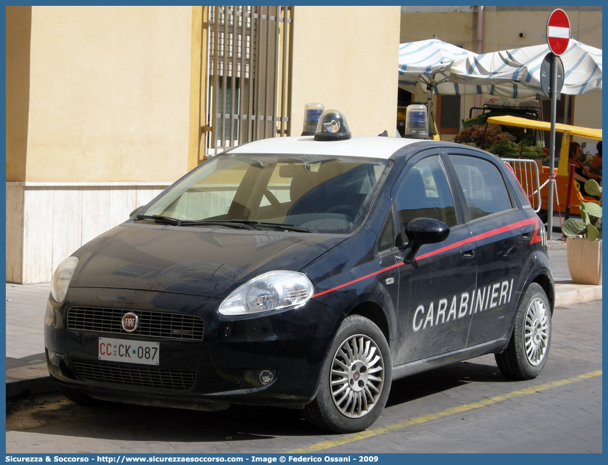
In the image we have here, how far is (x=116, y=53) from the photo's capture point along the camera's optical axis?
33.1ft

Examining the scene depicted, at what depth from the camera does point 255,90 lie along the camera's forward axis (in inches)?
469

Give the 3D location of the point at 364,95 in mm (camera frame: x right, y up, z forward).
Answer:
(967, 2171, 13695)

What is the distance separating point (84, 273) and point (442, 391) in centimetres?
266

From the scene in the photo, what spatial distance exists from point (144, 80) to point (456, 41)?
72.9 feet

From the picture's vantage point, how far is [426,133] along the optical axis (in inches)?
251

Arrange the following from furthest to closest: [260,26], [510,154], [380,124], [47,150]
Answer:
[510,154], [380,124], [260,26], [47,150]

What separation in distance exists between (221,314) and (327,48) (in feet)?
30.4

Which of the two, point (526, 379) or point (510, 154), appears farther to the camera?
point (510, 154)

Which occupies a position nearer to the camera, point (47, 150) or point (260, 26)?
point (47, 150)

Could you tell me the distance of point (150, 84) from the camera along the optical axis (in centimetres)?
1049

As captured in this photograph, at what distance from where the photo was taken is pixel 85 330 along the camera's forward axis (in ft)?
14.9

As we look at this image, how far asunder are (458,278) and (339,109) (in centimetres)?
826

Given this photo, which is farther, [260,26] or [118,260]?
[260,26]

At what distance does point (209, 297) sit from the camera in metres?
4.35

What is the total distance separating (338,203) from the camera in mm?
5203

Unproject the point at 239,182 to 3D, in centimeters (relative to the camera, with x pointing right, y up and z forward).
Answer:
(-44, 34, 584)

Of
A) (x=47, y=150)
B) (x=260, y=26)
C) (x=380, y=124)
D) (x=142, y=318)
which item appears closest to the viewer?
(x=142, y=318)

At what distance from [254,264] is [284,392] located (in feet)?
2.24

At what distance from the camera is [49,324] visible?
475cm

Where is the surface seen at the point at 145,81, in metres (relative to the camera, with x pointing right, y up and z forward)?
(-1.92, 1.83, 10.45)

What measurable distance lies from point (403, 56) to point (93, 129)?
1285 cm

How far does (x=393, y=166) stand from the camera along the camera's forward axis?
5.40m
